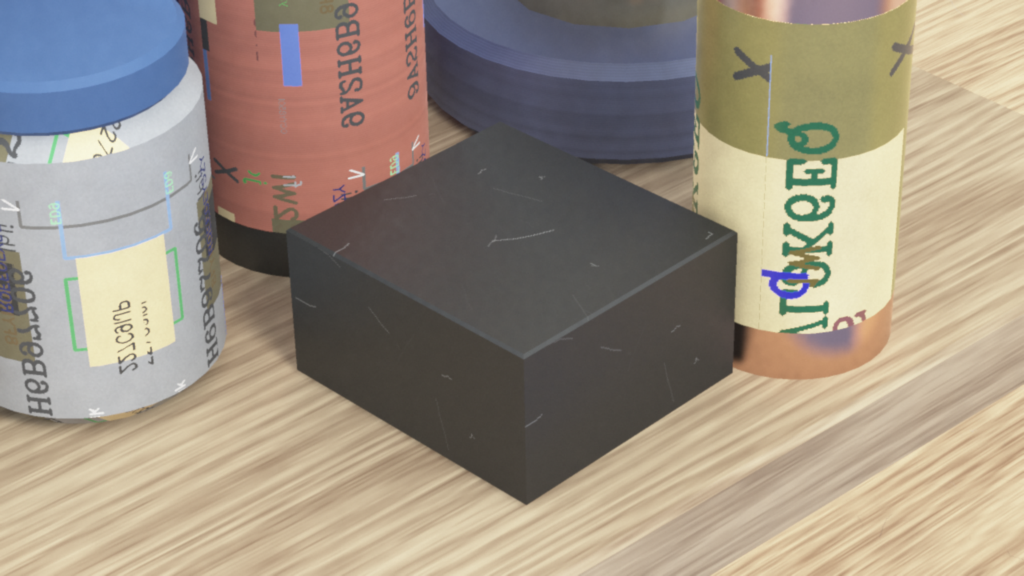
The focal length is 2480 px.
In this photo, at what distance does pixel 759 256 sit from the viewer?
65.1cm

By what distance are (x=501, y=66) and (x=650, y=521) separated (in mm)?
192

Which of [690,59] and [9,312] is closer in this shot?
[9,312]

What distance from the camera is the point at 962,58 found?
2.28m

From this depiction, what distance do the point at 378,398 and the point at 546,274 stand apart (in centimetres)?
5.9

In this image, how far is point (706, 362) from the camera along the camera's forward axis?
0.66 m

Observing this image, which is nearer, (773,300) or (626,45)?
(773,300)

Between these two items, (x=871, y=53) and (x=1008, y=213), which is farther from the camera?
(x=1008, y=213)

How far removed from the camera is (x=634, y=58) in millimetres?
752

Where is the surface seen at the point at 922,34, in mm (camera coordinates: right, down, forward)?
(385, -238, 2326)

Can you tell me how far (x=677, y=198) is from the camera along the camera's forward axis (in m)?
0.75

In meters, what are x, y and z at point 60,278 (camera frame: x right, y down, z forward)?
(-0.114, -0.003, 0.626)

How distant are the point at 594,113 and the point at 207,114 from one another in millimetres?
123

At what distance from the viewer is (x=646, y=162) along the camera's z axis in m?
0.77

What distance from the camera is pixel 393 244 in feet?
2.11

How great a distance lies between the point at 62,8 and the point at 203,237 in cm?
6.9

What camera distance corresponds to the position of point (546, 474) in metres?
0.62
